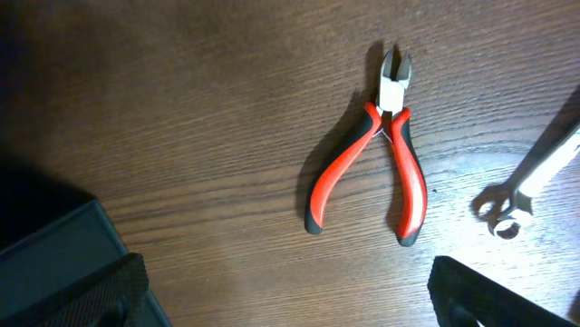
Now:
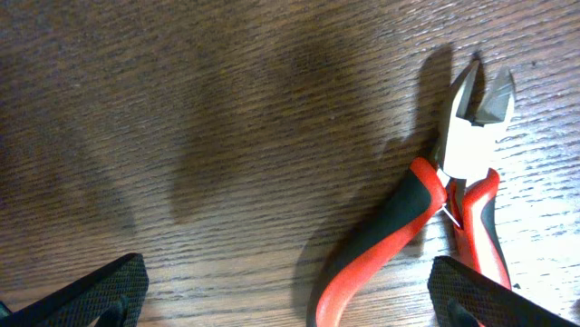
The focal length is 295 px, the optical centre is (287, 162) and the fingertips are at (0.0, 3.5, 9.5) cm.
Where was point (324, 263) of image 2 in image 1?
[315, 174]
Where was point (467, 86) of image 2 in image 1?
[388, 61]
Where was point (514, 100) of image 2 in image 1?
[415, 69]
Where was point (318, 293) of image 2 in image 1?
[311, 191]
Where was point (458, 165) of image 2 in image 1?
[387, 104]
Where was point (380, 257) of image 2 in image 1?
[347, 158]
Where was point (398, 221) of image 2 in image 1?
[356, 136]
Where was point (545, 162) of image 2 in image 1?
[439, 107]
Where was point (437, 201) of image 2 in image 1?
[376, 123]
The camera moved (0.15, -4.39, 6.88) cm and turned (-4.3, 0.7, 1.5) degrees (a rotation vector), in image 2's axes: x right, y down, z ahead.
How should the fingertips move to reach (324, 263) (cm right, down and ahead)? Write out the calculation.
Same point in image 1: (315, 174)
Lens distortion: small
Corrected for the turn = (315, 174) rotated by (4.3, -0.7, -1.5) degrees = (311, 151)
Disparity in y = 151 - 263 = -112 px
Pixels from centre = 151 - 162 = -11 px
Depth = (focal length · move down - pixels from centre · move ahead) / disparity = (295 · (-4.39) - (-11) · 6.88) / (-112) = (-1295.05 - (-75.68)) / (-112) = -1219.37 / (-112) = 10.9 cm
Right of the camera = (x - centre x) · depth / focal length = (324 - 287) · 10.9 / 295 = 1.4 cm
Down from the camera = (y - centre y) · depth / focal length = (263 - 162) · 10.9 / 295 = 3.7 cm
Offset = (right, down, depth) - fingertips = (1.4, 3.7, 10.9) - (0.0, 3.5, 9.5) = (1.4, 0.2, 1.4) cm
Between the fingers? maybe
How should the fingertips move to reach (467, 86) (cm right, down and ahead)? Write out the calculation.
Same point in image 1: (388, 61)
Lens distortion: small
Corrected for the turn = (388, 61) rotated by (4.3, -0.7, -1.5) degrees = (384, 33)
Disparity in x = 384 - 467 = -83 px
Pixels from centre = 384 - 287 = 97 px
Depth = (focal length · move right - pixels from centre · move ahead) / disparity = (295 · 0.15 - 97 · 6.88) / (-83) = (44.25 - 667.36) / (-83) = -623.11 / (-83) = 7.5 cm
Right of the camera = (x - centre x) · depth / focal length = (467 - 287) · 7.5 / 295 = 4.6 cm
Down from the camera = (y - centre y) · depth / focal length = (86 - 162) · 7.5 / 295 = -1.9 cm
Offset = (right, down, depth) - fingertips = (4.6, -1.9, 7.5) - (0.0, 3.5, 9.5) = (4.6, -5.4, -2.0) cm
Between the fingers? no
